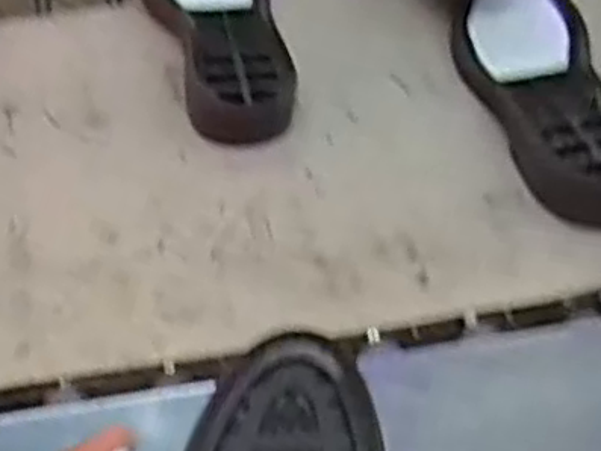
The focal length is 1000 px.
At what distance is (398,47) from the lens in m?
0.728

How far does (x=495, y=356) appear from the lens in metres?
0.513

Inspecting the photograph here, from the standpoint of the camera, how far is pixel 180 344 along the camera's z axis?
551 millimetres

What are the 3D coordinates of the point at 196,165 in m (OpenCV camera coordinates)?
(-0.068, -0.039, 0.647)

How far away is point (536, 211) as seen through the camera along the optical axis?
62.5 centimetres

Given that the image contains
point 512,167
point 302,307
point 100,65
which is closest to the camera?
point 302,307

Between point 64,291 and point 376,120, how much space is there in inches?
9.55

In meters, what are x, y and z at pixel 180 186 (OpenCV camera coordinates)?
(-0.076, -0.025, 0.631)

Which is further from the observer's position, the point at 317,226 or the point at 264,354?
the point at 317,226

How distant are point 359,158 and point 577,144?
132 millimetres

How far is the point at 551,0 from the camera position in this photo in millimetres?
745

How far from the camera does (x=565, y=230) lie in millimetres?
616

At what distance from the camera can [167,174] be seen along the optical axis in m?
0.638

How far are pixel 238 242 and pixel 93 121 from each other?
148 mm

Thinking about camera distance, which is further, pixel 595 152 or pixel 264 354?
pixel 595 152

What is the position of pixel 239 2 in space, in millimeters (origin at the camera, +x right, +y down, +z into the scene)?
(-45, -162, 732)

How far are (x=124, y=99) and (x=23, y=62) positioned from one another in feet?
0.297

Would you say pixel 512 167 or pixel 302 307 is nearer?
pixel 302 307

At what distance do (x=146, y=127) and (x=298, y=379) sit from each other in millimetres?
250

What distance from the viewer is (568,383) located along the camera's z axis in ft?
1.637

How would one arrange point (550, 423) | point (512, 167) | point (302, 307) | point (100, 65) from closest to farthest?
point (550, 423)
point (302, 307)
point (512, 167)
point (100, 65)

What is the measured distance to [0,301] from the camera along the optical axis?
0.561 metres

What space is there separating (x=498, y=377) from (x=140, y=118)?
30.7cm
